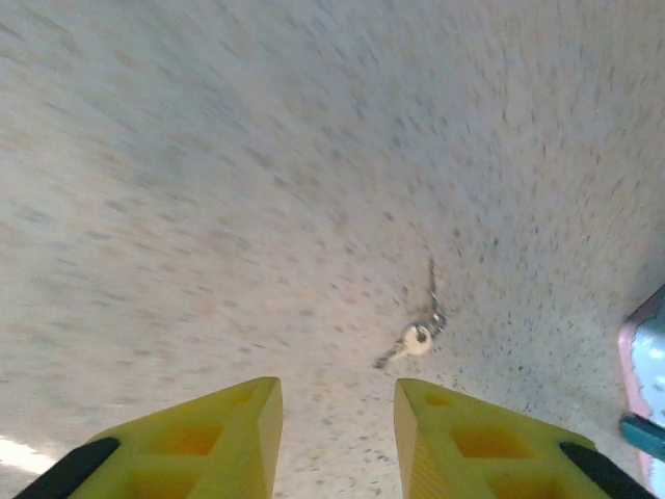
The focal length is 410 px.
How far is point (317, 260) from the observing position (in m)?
0.166

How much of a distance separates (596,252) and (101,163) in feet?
0.861

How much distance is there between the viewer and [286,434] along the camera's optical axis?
173mm

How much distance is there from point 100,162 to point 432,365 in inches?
6.61

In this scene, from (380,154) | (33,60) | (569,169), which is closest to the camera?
(33,60)

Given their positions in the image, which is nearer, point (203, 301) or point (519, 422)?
point (519, 422)

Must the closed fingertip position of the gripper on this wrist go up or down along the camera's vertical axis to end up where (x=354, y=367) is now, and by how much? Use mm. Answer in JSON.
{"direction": "down", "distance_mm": 19}

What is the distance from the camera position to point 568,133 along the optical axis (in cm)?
21.6

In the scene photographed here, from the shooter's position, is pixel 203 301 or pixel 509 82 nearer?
pixel 203 301

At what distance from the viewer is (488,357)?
218 mm

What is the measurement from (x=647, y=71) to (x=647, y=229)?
0.320 ft

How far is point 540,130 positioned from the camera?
0.207 metres

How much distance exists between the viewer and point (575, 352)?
0.250 m

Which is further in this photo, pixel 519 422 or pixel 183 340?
pixel 183 340

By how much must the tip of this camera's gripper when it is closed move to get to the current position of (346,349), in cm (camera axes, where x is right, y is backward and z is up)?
(0.5, -8.6, -1.0)

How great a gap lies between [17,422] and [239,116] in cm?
12.5

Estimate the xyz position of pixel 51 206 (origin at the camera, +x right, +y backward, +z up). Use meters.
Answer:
(-0.088, -0.125, 0.013)

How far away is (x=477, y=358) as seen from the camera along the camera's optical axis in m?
0.214

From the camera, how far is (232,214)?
0.487ft

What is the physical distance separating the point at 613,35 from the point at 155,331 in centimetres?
27.1

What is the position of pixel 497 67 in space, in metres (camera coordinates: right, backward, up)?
(0.077, -0.188, 0.085)

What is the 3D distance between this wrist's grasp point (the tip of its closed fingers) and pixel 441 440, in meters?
0.033

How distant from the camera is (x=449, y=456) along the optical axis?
0.198 ft

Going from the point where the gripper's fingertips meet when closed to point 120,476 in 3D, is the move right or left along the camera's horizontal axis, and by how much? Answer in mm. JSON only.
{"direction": "left", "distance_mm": 31}

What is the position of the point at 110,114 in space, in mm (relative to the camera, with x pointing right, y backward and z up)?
(-70, -127, 43)

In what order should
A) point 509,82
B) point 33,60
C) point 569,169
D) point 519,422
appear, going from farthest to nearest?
point 569,169 → point 509,82 → point 33,60 → point 519,422

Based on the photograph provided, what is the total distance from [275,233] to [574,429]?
0.803 ft
